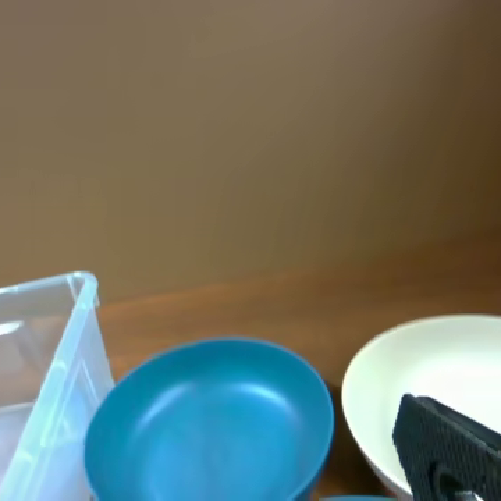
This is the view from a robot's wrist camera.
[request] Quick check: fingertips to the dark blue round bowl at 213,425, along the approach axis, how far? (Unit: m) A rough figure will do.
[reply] The fingertips would come level with the dark blue round bowl at 213,425 after a forward move of 0.23 m.
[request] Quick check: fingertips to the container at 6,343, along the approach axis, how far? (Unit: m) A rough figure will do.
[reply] The fingertips would come level with the container at 6,343 after a forward move of 0.31 m.
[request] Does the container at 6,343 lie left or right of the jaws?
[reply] With respect to the fingers, the container at 6,343 is located on the left.
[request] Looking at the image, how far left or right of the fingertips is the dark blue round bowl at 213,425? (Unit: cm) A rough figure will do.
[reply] I need to move sideways to line up with the dark blue round bowl at 213,425, and the move is 2 cm to the right.
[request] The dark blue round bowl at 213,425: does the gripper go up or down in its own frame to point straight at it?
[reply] To aim directly at the dark blue round bowl at 213,425, the end effector must shift, in its own frame, down.
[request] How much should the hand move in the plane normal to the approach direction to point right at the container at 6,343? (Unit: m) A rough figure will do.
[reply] In the gripper frame, pointing the fingers straight at the container at 6,343 calls for a shift of 0.20 m to the left and 0.21 m down.
